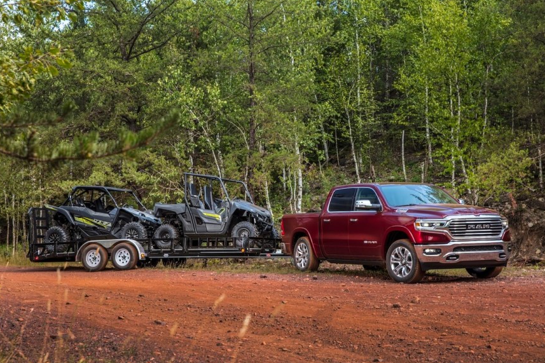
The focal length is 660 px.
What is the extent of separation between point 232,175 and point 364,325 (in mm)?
19732

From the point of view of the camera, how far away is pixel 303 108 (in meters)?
28.6

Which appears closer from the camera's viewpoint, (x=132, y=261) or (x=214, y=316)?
(x=214, y=316)

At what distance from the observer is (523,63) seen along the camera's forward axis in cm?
2751

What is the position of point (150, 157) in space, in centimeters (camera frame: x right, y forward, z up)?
(-508, 2740, 100)

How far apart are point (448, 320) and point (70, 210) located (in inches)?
545

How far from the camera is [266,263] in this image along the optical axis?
20120mm

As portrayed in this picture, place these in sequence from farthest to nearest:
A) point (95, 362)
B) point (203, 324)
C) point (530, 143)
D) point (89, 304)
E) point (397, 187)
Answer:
1. point (530, 143)
2. point (397, 187)
3. point (89, 304)
4. point (203, 324)
5. point (95, 362)

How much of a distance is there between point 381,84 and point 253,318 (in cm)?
3850

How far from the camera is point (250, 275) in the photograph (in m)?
15.7

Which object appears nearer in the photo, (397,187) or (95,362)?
(95,362)

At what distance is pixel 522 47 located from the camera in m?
27.7

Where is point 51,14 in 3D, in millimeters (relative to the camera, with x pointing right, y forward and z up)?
(-2506, 7467, 1886)

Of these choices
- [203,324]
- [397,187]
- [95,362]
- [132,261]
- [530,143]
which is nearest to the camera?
[95,362]

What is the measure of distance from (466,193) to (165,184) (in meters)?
13.8

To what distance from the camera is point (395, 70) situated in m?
43.6

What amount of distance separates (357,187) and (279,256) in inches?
154

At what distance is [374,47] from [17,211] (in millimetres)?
26464

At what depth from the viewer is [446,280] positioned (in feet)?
44.2

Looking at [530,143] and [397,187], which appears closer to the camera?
[397,187]

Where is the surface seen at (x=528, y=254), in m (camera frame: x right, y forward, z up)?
(10.09, 26.11, -2.89)

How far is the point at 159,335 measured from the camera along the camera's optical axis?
25.1ft

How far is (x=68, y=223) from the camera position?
19688 mm
